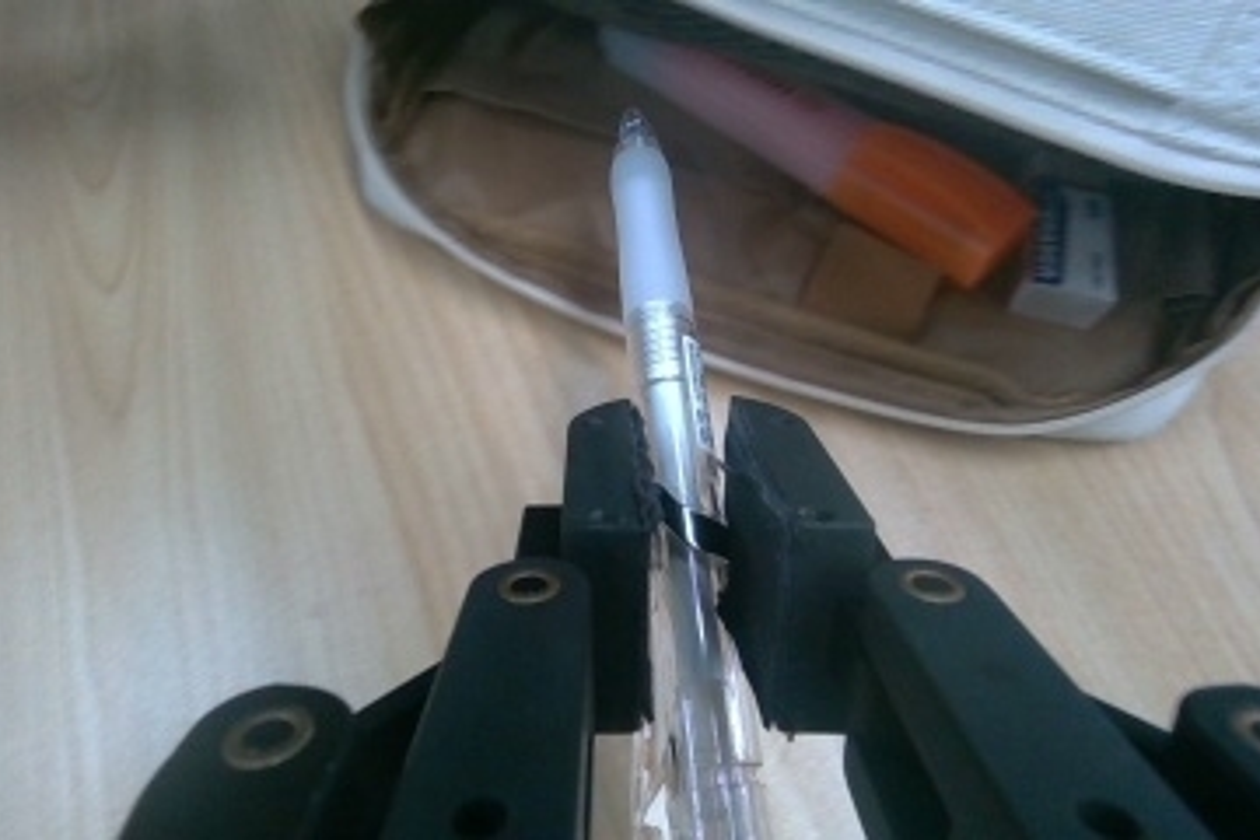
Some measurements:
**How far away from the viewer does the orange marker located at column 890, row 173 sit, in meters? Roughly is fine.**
0.17 m

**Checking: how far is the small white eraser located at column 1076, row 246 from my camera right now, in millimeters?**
170 mm

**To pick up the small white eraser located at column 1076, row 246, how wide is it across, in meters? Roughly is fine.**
0.02 m

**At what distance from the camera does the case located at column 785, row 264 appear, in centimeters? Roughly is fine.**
18 cm

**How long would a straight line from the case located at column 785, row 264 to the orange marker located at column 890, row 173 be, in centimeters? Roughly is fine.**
3 cm

